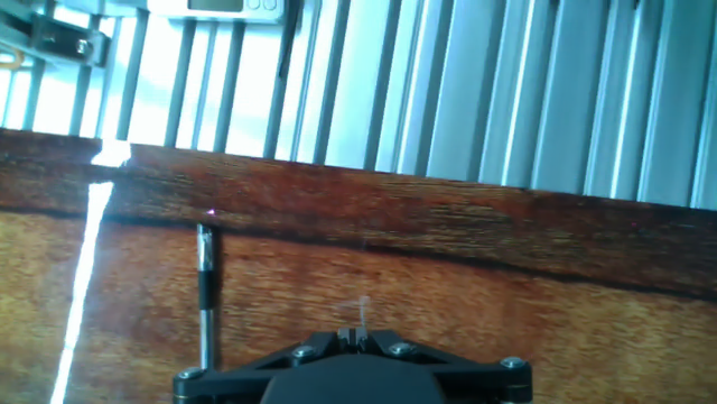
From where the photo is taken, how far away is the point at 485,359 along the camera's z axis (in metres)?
0.380

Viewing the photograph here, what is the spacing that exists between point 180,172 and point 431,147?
198mm

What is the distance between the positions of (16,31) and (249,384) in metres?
0.371

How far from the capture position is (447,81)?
0.392 meters

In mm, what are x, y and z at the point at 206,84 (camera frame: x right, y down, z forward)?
(-124, -90, 404)

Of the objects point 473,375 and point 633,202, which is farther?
point 633,202

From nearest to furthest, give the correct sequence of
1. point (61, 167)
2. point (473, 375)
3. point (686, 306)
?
point (473, 375), point (686, 306), point (61, 167)

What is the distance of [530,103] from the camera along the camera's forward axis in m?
0.388

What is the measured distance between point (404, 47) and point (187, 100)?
0.177 m

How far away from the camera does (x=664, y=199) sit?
378mm

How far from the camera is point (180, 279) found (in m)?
0.397

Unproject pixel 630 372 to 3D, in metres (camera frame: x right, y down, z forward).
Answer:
(0.197, 0.128, 0.373)

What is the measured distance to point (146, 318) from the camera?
398mm

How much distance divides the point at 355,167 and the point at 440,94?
0.285 ft

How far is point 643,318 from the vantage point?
1.225 ft

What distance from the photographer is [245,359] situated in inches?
15.41

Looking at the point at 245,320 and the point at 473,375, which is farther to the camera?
the point at 245,320

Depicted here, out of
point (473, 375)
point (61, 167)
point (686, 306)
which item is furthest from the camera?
point (61, 167)

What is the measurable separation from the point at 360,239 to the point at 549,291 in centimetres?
14.6

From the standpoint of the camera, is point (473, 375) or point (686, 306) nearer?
point (473, 375)

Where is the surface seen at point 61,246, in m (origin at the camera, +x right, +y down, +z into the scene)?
(-0.239, 0.039, 0.404)

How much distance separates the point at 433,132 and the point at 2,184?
34.8 centimetres

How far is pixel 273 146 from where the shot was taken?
0.398m
